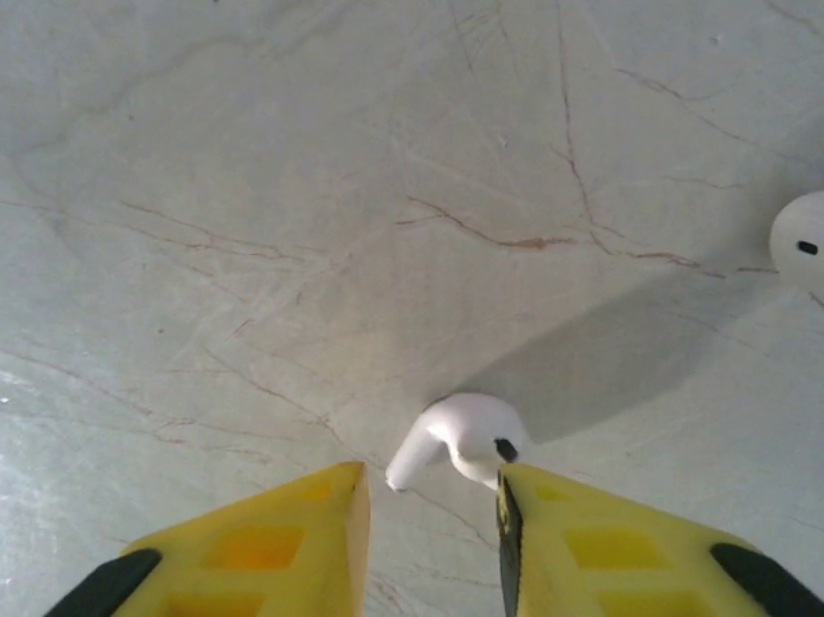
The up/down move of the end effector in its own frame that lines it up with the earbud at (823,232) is 4.4 cm up.
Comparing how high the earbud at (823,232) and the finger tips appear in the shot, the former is higher.
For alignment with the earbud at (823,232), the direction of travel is right.
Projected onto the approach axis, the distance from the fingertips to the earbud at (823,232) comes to 0.8 cm.
